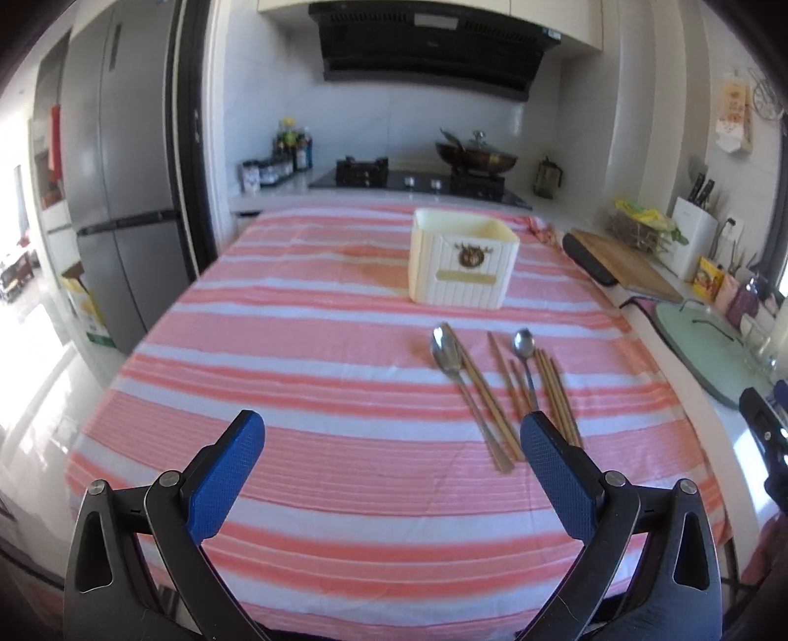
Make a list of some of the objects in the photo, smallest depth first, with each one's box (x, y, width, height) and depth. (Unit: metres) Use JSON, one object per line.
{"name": "wooden chopstick", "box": [535, 349, 40, 96], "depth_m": 0.356}
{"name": "wooden chopstick", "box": [441, 322, 84, 139], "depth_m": 0.362}
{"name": "metal spoon", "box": [430, 326, 84, 147], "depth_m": 0.368}
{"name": "metal spoon", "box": [512, 328, 26, 82], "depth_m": 0.399}
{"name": "white plastic box", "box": [408, 208, 112, 101], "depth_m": 0.427}
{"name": "wooden cutting board", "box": [570, 229, 113, 73], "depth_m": 0.526}
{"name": "wire basket", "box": [609, 208, 58, 46], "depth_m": 0.703}
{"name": "wok with lid", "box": [436, 129, 82, 46], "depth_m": 0.863}
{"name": "black gas stove", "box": [309, 157, 223, 53], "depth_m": 0.982}
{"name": "glass kettle", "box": [533, 156, 30, 43], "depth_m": 1.106}

